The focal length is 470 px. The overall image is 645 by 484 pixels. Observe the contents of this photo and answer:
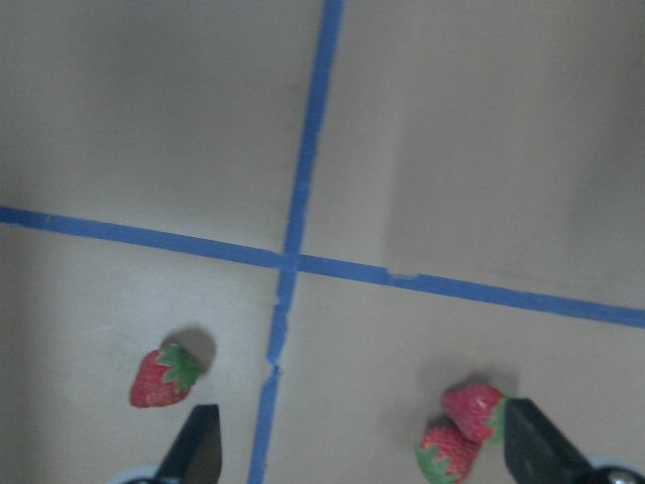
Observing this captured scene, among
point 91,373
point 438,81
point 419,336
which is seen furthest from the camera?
point 91,373

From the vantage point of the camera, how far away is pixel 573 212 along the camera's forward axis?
0.786 feet

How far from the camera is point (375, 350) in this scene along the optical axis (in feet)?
0.870

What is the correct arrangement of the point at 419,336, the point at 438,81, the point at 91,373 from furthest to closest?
the point at 91,373 → the point at 419,336 → the point at 438,81

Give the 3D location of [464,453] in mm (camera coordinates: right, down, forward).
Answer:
(75, 113, 251)

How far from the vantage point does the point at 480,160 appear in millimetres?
237

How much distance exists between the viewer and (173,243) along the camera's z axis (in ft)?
0.849

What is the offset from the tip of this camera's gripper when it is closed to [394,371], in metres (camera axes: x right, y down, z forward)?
(0.028, 0.015, 0.107)

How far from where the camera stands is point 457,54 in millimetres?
227

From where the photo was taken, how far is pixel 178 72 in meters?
0.238

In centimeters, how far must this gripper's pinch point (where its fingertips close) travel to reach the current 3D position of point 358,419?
12.5

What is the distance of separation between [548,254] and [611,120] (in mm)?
72

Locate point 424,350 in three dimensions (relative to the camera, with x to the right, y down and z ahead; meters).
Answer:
(0.057, 0.060, 0.263)

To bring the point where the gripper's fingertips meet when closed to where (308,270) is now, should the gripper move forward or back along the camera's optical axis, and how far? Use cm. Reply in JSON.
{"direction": "forward", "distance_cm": 9.7}

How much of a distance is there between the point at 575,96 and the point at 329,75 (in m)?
0.121

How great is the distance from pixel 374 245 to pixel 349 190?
0.033 m

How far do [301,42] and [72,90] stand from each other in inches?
4.85

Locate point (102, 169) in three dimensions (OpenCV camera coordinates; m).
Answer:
(-0.120, -0.040, 0.253)

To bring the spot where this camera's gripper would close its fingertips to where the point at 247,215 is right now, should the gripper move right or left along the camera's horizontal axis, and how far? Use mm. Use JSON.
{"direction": "left", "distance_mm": 54}

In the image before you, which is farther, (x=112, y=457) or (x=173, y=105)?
(x=112, y=457)

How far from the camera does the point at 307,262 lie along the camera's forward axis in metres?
0.256

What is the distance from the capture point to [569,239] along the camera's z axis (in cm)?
24.3

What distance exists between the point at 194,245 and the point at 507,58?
0.187 metres

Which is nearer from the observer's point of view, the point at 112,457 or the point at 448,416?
the point at 448,416

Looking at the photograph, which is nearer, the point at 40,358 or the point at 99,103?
the point at 99,103

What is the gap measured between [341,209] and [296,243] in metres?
0.031

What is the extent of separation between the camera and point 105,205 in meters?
0.257
